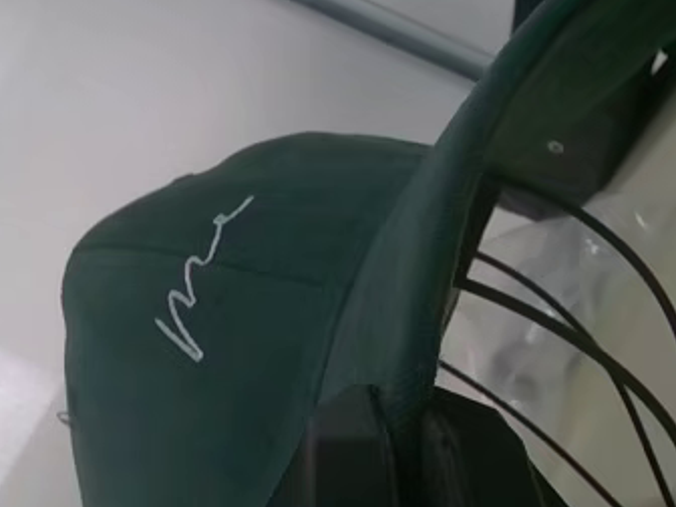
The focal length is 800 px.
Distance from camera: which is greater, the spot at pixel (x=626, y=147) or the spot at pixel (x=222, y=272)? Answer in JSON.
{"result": "spot at pixel (x=626, y=147)"}
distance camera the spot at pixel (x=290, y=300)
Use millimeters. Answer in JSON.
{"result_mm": 159}
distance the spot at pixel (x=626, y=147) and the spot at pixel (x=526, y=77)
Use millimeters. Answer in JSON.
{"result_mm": 576}
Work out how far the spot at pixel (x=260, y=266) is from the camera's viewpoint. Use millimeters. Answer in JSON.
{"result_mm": 167}
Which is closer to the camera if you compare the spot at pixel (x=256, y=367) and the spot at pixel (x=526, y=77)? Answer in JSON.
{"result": "spot at pixel (x=526, y=77)"}
